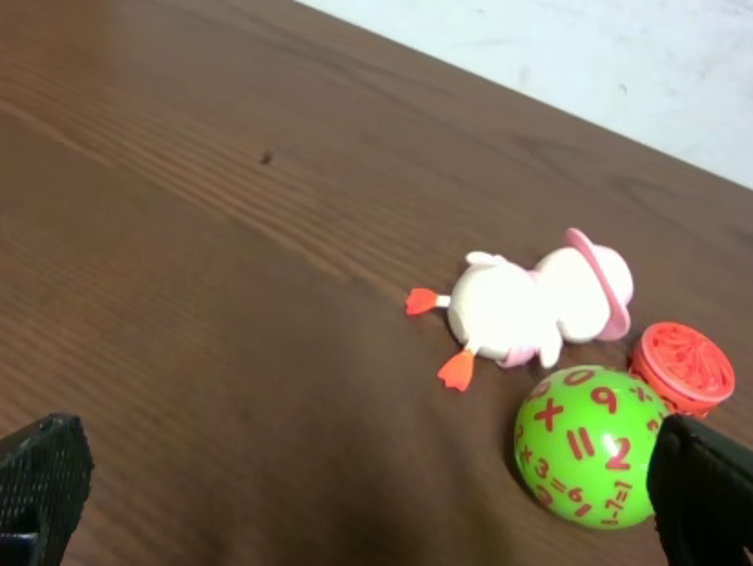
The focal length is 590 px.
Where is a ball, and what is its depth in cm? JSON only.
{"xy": [593, 413], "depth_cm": 23.0}
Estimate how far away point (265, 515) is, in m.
0.231
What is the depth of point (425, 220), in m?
0.400
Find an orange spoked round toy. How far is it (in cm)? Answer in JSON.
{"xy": [680, 364], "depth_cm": 32.0}
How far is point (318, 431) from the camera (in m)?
0.263
